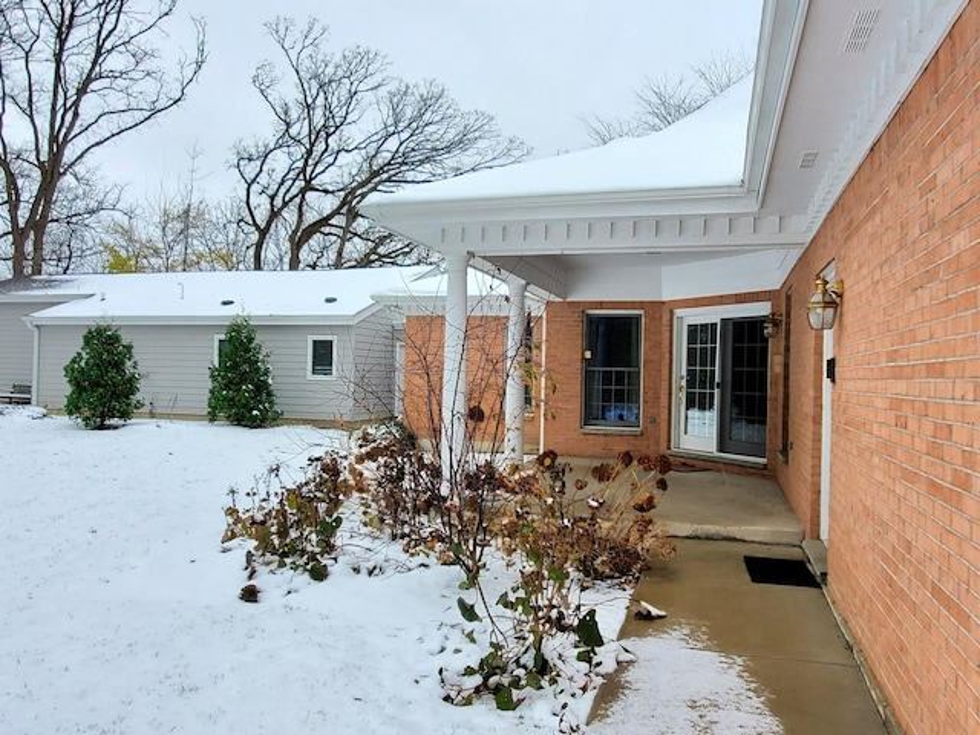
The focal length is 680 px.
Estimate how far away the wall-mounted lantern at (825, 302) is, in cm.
425.8
